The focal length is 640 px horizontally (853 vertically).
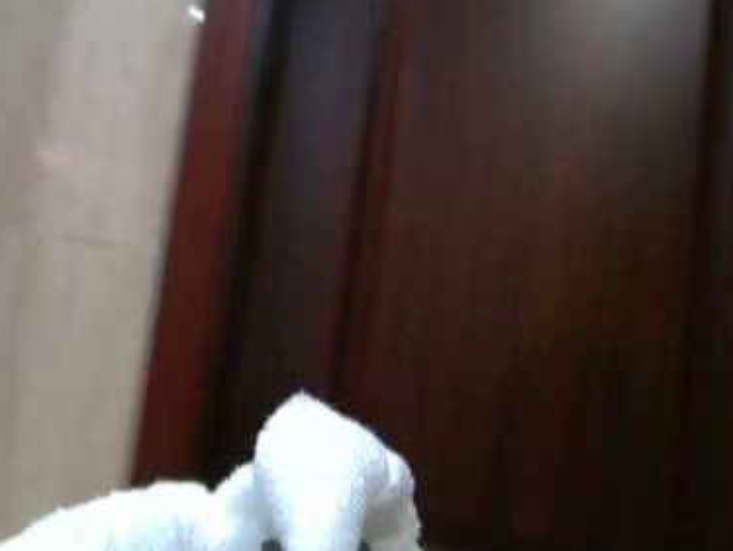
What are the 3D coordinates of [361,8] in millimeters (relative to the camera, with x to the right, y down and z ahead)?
(-11, -258, 860)

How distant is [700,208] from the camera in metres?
0.806

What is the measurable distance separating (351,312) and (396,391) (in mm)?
89

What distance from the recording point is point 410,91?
2.753 ft

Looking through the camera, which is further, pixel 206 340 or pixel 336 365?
pixel 336 365

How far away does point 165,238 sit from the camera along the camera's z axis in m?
0.707

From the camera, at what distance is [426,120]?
83.2cm

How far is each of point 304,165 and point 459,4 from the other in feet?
0.825

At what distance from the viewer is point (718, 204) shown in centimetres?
80.6

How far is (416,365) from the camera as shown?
0.774 m

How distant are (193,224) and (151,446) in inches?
7.40

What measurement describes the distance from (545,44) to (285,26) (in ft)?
1.070

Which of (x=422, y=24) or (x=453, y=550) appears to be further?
(x=422, y=24)

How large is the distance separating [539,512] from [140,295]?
48.9cm

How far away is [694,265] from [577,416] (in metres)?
0.189

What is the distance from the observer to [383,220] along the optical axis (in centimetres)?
80.7

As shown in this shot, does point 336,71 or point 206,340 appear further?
point 336,71

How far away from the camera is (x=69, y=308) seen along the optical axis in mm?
690

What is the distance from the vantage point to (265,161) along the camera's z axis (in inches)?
31.47

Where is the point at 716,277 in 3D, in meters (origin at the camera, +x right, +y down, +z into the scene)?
(0.393, 0.004, 0.790)

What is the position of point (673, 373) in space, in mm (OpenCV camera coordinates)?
(342, 86, 771)
